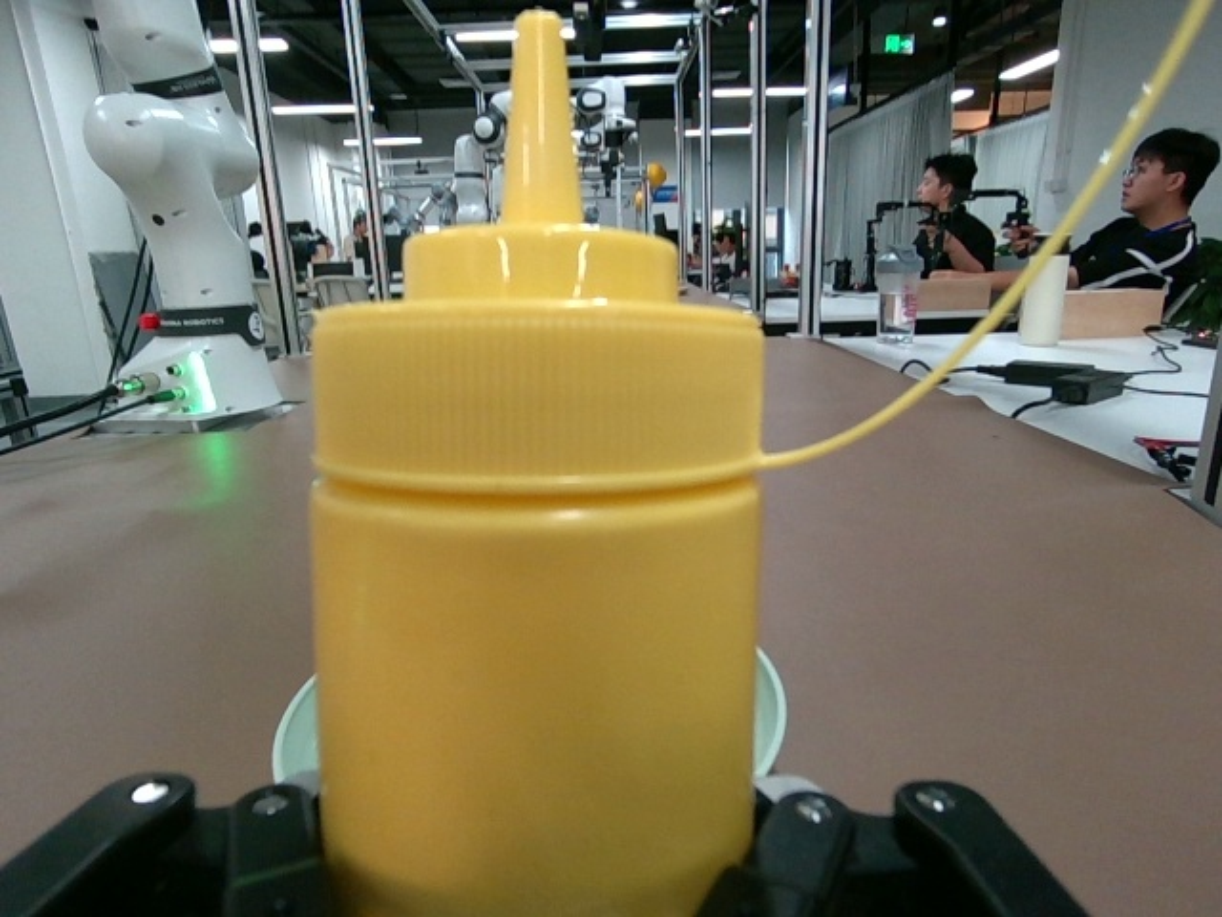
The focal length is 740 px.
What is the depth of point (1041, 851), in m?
0.243
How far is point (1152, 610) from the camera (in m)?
0.400
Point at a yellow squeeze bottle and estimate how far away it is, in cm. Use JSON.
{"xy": [537, 497], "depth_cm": 7.6}
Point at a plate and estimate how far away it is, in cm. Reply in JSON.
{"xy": [294, 749], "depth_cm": 27.2}
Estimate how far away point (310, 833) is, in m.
0.101
